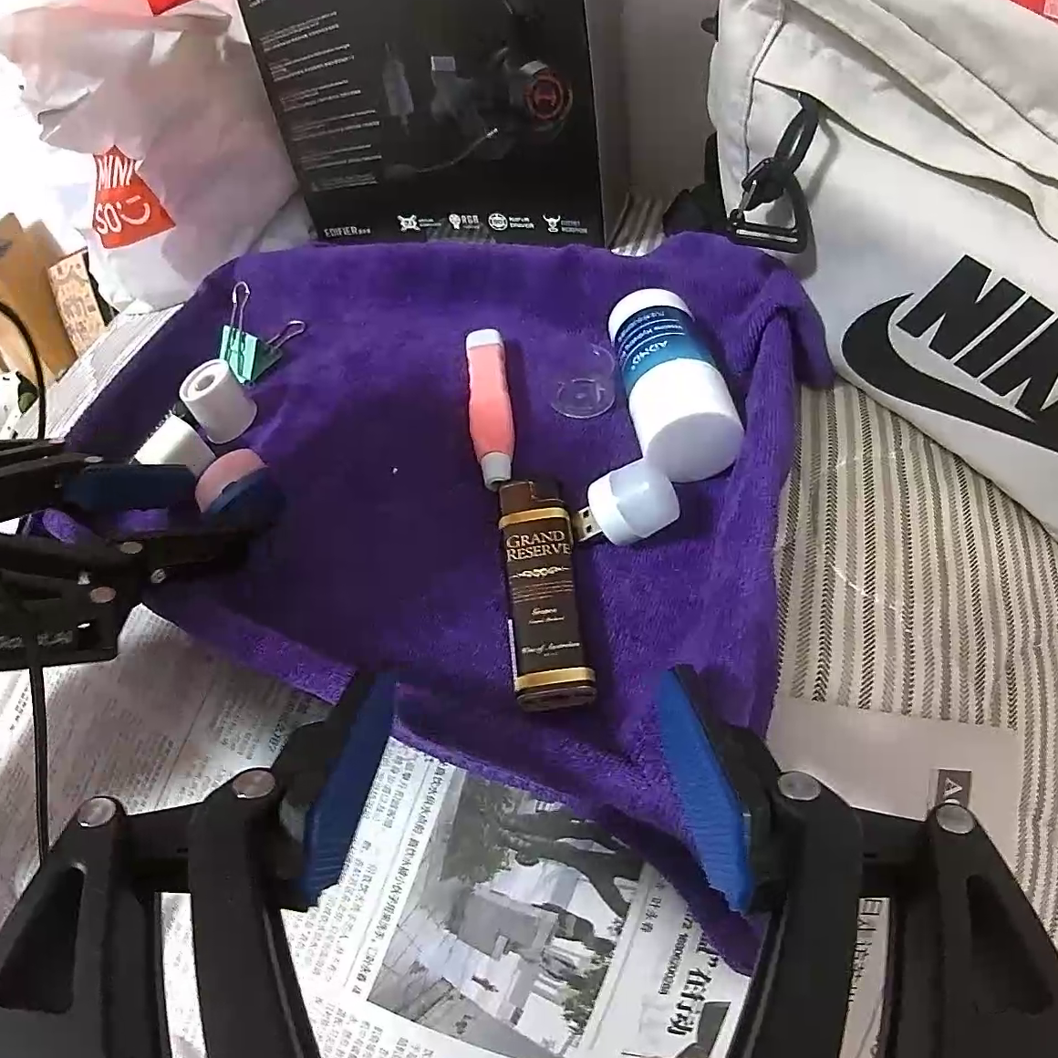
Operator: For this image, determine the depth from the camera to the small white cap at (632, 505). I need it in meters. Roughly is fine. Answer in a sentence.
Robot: The small white cap at (632, 505) has a depth from the camera of 0.17 meters.
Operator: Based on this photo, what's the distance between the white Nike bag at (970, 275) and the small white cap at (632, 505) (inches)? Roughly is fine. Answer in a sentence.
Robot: The real-world distance between the white Nike bag at (970, 275) and the small white cap at (632, 505) is approximately 6 inches.
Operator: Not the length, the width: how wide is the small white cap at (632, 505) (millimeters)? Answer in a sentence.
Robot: The small white cap at (632, 505) has a width of 26 millimeters.
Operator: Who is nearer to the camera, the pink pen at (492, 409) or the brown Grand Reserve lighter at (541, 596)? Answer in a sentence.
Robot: Depth-wise, of the pink pen at (492, 409) and the brown Grand Reserve lighter at (541, 596), the nearer is the brown Grand Reserve lighter.
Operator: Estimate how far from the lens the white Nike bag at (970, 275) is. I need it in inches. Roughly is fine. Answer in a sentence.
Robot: The white Nike bag at (970, 275) appears at a camera distance of 5 inches.
